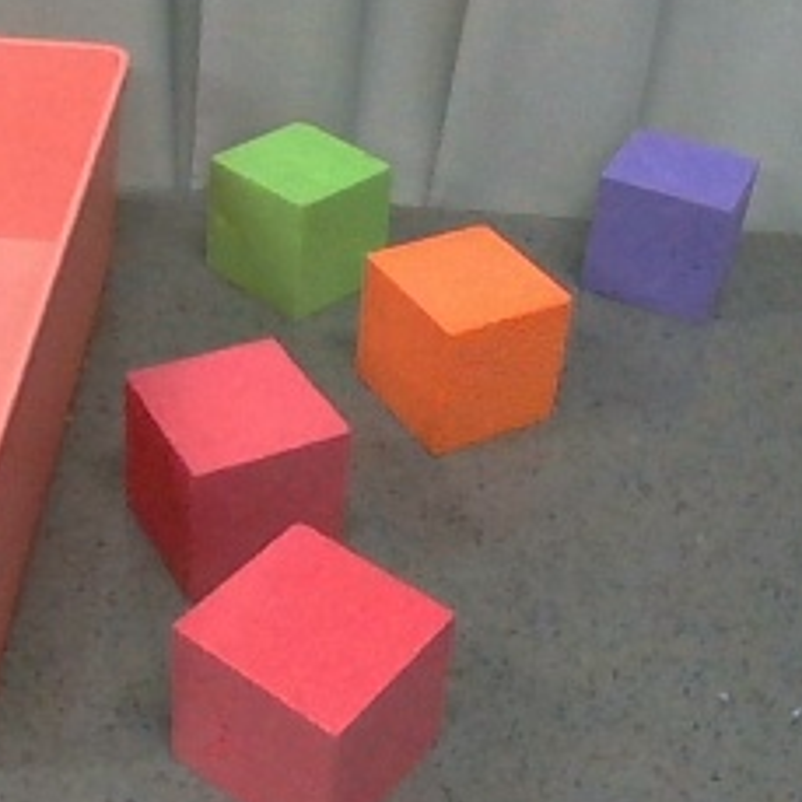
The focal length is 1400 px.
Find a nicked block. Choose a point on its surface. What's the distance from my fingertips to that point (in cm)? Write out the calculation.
Where the fingertips would meet: at (427, 589), depth: about 10.2 cm
Nicked block: at (313, 663), depth: about 38.4 cm
Ahead = object depth - fingertip depth = 38.4 - 10.2 = 28.2 cm
Right of the fingertips: about -0.3 cm
Down from the fingertips: about 7.2 cm
Distance = sqrt(ahead^2 + right^2 + down^2) = sqrt(28.2^2 + (-0.3)^2 + 7.2^2) = 29.1 cm
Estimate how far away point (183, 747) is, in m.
0.419
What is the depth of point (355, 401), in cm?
58.6
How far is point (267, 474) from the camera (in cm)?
45.9
